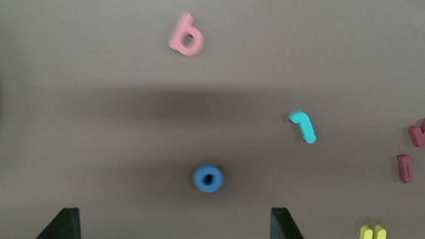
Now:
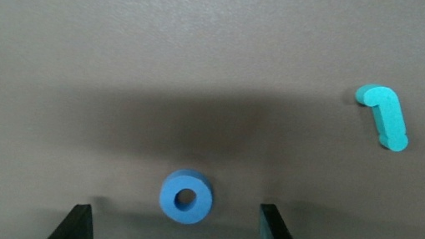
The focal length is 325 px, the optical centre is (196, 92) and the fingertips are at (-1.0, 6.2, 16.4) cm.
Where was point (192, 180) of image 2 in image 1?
[211, 169]
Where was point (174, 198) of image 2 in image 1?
[202, 179]
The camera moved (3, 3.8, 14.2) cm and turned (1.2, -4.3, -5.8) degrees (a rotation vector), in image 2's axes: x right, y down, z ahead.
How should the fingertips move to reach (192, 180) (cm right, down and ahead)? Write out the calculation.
Match in image 1: (211, 169)
Lens distortion: small
With the camera's turn undone = (211, 169) rotated by (-1.2, 4.3, 5.8) degrees = (227, 179)
Parallax in x = 227 - 192 = 35 px
Pixels from centre = 227 - 196 = 31 px
Depth = (focal length × move right - pixels from centre × move ahead) / parallax = (325 × 3 - 31 × 14.2) / 35 = (975 - 440.2) / 35 = 534.8 / 35 = 15.3 cm
Right of the camera = (x - centre x) × depth / focal length = (192 - 196) × 15.3 / 325 = -0.2 cm
Down from the camera = (y - centre y) × depth / focal length = (180 - 92) × 15.3 / 325 = 4.1 cm
From the fingertips = (right, down, depth) - fingertips = (-0.2, 4.1, 15.3) - (-1.0, 6.2, 16.4) = (0.8, -2.1, -1.1) cm
Would closing now pinch that exact spot? no
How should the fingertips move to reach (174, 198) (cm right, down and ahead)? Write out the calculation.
Match in image 1: (202, 179)
Lens distortion: small
With the camera's turn undone = (202, 179) rotated by (-1.2, 4.3, 5.8) degrees = (217, 188)
Parallax in x = 217 - 174 = 43 px
Pixels from centre = 217 - 196 = 21 px
Depth = (focal length × move right - pixels from centre × move ahead) / parallax = (325 × 3 - 21 × 14.2) / 43 = (975 - 298.2) / 43 = 676.8 / 43 = 15.7 cm
Right of the camera = (x - centre x) × depth / focal length = (174 - 196) × 15.7 / 325 = -1.1 cm
Down from the camera = (y - centre y) × depth / focal length = (198 - 92) × 15.7 / 325 = 5.1 cm
From the fingertips = (right, down, depth) - fingertips = (-1.1, 5.1, 15.7) - (-1.0, 6.2, 16.4) = (-0.1, -1.1, -0.7) cm
Would closing now pinch that exact spot? maybe
